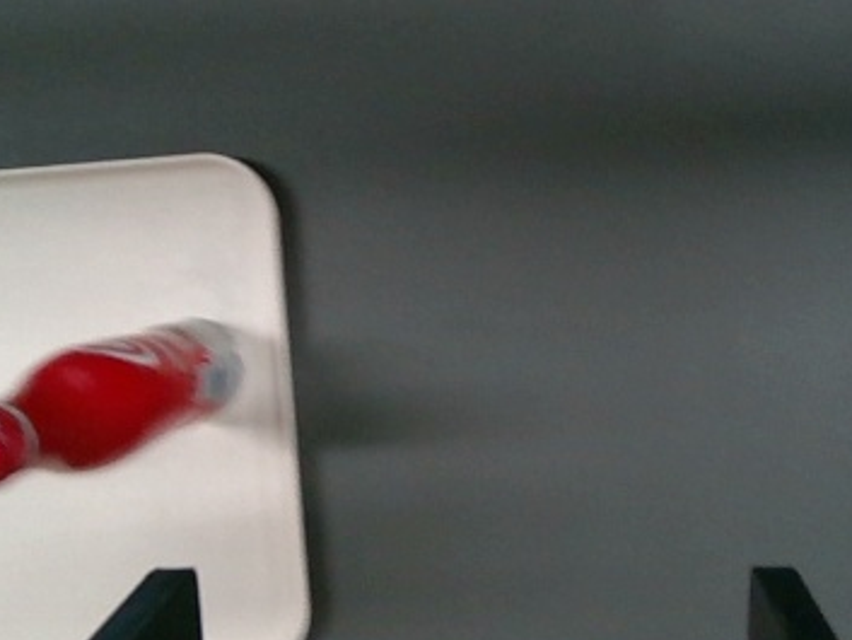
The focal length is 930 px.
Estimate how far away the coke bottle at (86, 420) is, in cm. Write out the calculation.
Real size ≈ 4.3 cm
Edges: (55, 356), (106, 460)
Size in pixels = sqrt((106 - 55)^2 + (460 - 356)^2) = 116 px
Depth = focal length * real size / size in pixels = 930 * 4.3 / 116 = 34.5 cm
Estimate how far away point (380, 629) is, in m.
0.478
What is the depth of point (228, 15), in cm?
46.9
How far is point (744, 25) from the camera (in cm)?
46.1
